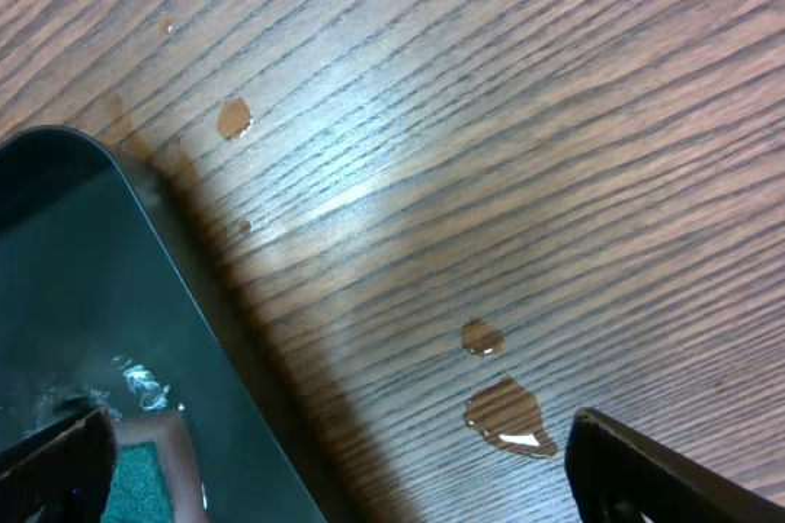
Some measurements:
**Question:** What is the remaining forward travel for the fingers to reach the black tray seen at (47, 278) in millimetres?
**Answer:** 94

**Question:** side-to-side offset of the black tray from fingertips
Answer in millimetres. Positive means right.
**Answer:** -117

